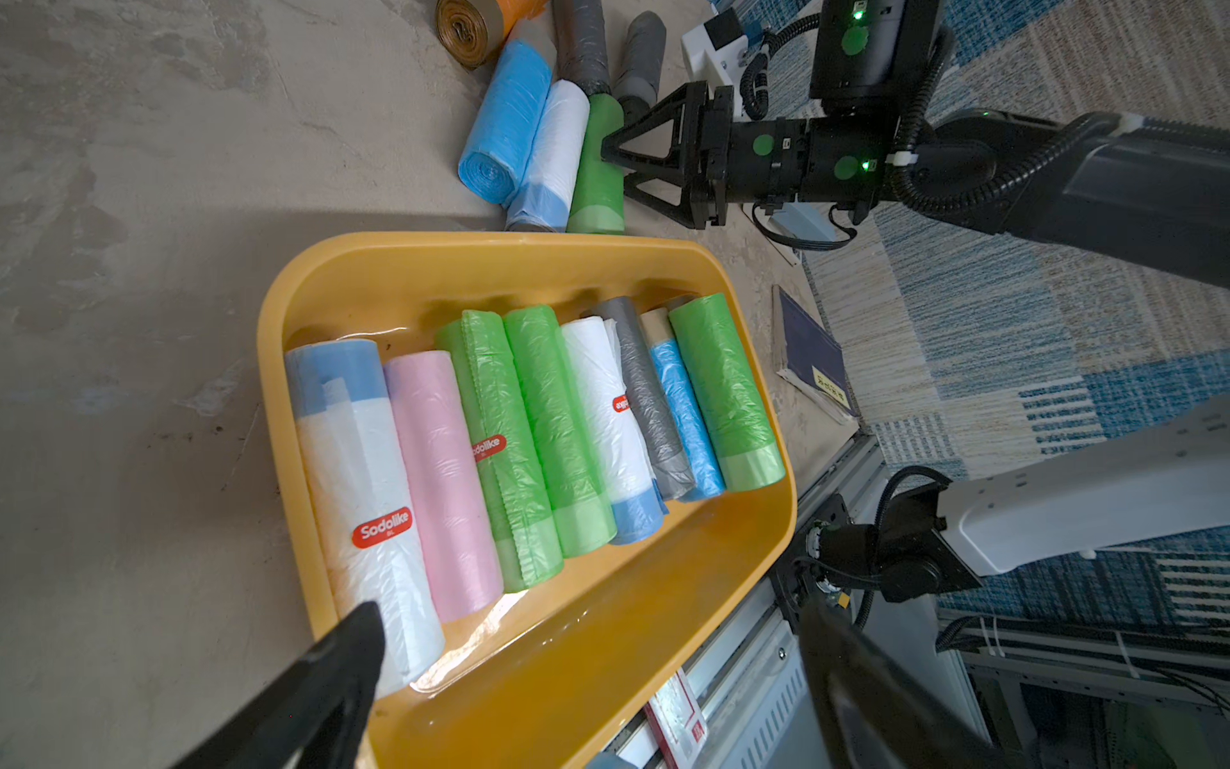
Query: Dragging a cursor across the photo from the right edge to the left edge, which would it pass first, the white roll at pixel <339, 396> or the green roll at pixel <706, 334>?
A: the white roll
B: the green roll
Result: B: the green roll
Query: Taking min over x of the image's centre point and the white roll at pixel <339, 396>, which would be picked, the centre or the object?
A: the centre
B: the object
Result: B: the object
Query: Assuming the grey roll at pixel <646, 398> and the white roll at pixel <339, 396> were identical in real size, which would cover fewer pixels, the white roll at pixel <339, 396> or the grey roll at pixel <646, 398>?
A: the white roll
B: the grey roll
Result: B: the grey roll
